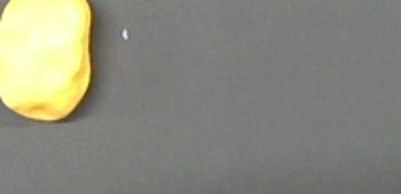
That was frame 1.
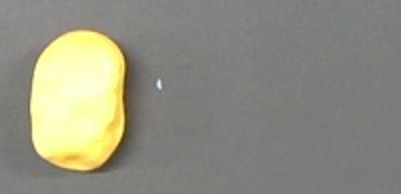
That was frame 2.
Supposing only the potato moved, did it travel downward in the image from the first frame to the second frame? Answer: Yes.
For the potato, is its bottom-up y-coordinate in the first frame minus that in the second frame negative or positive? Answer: Positive.
